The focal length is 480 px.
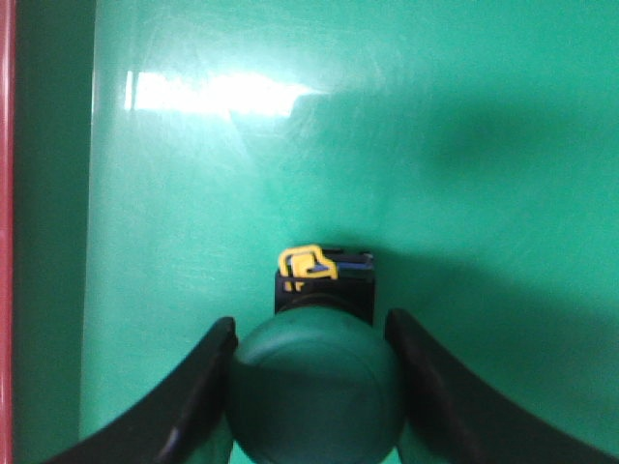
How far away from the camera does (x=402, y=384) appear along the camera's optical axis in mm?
94

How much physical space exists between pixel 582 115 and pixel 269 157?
98 millimetres

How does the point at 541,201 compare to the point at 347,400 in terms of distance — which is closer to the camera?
the point at 347,400

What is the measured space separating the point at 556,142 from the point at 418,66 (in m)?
0.049

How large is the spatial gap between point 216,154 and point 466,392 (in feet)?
0.360

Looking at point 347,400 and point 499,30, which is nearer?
point 347,400

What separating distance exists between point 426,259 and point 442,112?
4.8 centimetres

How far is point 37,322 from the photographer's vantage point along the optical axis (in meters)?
0.163

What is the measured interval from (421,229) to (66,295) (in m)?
0.124

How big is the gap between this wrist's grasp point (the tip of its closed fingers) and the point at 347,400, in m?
0.024

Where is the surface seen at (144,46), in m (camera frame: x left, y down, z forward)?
(0.052, -0.056, 0.154)

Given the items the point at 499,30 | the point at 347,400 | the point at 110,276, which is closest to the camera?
the point at 347,400

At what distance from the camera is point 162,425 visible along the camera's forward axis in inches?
2.77

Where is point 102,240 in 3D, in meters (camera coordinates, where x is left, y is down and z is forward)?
(0.071, 0.007, 0.167)

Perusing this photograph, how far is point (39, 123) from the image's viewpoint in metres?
0.148

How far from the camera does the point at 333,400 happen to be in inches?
3.65

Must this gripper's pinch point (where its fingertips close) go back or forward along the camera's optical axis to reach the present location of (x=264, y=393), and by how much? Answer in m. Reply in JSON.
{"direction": "back", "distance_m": 0.024}

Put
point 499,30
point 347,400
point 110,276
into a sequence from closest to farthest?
point 347,400 < point 499,30 < point 110,276

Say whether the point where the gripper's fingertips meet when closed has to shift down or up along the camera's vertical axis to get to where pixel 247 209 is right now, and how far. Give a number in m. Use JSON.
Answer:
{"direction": "up", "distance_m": 0.036}

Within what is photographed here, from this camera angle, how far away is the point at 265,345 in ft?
0.307

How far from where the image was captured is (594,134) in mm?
148

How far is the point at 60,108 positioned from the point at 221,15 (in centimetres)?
5.9

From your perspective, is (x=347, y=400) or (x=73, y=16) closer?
(x=347, y=400)

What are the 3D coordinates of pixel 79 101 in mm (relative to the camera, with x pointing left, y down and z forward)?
(73, -38, 155)

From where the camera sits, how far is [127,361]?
17.5 cm

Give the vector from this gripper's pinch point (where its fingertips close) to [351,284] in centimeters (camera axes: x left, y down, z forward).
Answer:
(-0.9, -1.4, 1.4)

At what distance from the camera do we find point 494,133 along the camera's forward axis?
0.150m
